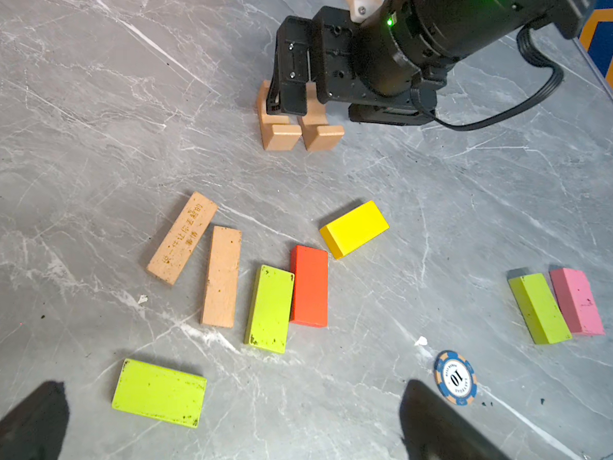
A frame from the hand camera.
Input: Is the camera more than 20 cm away from the blue-white token at [454, 377]? Reply YES or NO.
Output: YES.
Input: Which one's nearer, point [146, 369] or point [238, 356]?
Output: The closer one is point [146, 369].
Input: Of point [26, 86] and point [563, 142], which sits deeper in the scene?
Output: Point [563, 142] lies farther out.
Input: how far away is point [3, 386] from the camera in this shot
Report lengths in cm.
Output: Its depth is about 20.5 cm.
Input: How far does point [354, 73] lie from the point of view of this shot (cm)?
Output: I'd estimate 25.7 cm.
